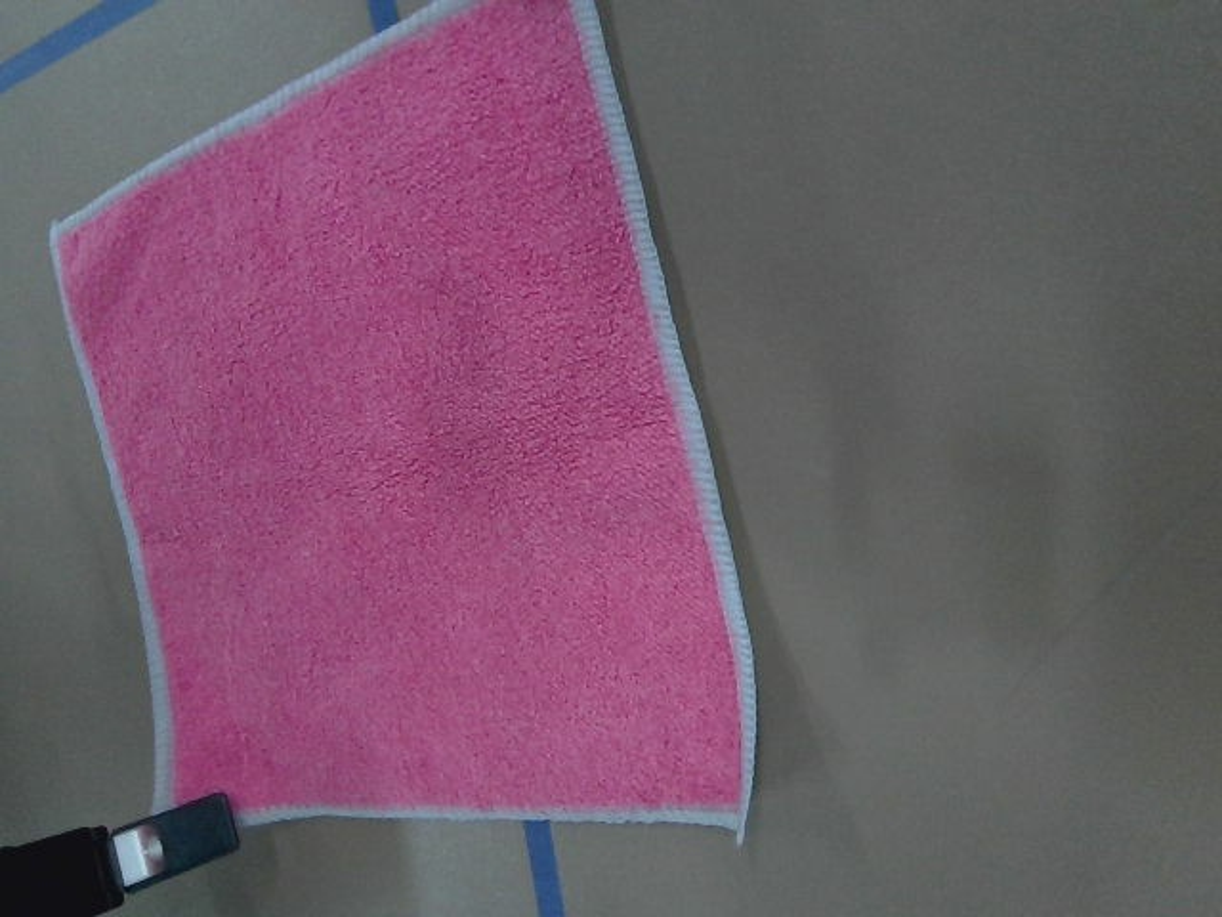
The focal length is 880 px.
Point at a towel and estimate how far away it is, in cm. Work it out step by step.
Location: (371, 329)
Edges: (330, 64), (468, 817)
Apparent size = √((468 - 330)² + (817 - 64)²) = 766 px
Physical size ≈ 24.5 cm
Depth = focal length · physical size / apparent size = 880 · 24.5 / 766 = 28.1 cm
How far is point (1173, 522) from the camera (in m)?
0.192
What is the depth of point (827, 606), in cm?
23.0
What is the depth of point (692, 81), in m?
0.224
